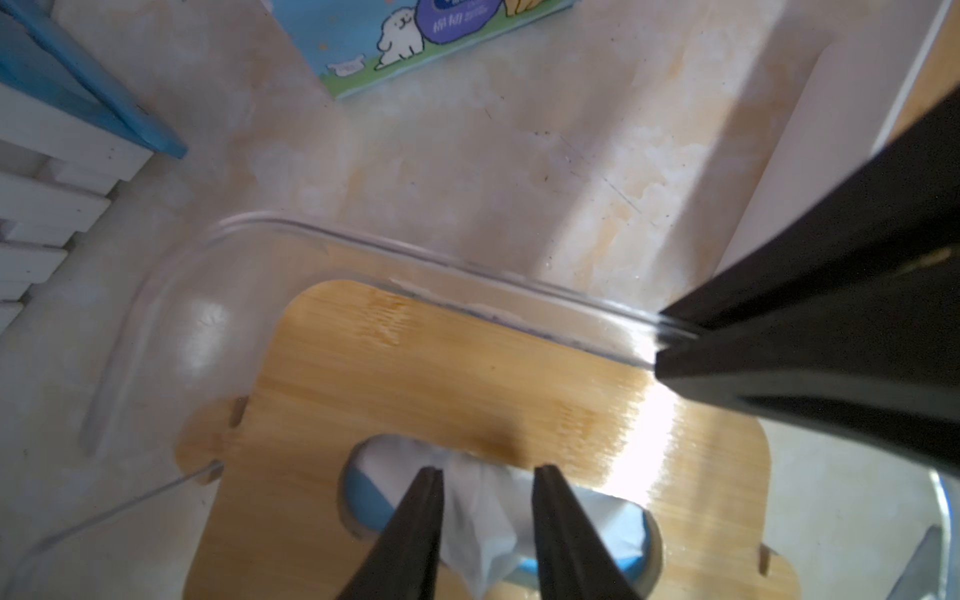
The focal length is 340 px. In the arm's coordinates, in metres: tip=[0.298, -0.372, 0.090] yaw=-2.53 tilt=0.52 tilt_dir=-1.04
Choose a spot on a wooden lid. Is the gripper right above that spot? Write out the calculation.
Wooden lid: pixel (441, 374)
Going straight down, the gripper lands at: (485, 480)
Offset right in the picture ≈ -0.013 m
Offset up in the picture ≈ 0.029 m
Picture right, in the arm's axes = (cos(yaw), sin(yaw)) = (cos(-2.53), sin(-2.53)) = (-0.819, -0.574)
Picture up, in the arm's axes = (-sin(yaw), cos(yaw)) = (0.574, -0.819)
Move = offset right × picture right + offset up × picture up = -0.013 × (-0.819, -0.574) + 0.029 × (0.574, -0.819) = (0.027, -0.016) m
Target = tip + move = (0.298, -0.372) + (0.027, -0.016) = (0.325, -0.388) m
Length of the move = √(0.027² + (-0.016)²) = 0.031 m
Lined up (within 0.02 m)? 0.031 ≥ 0.02, so no
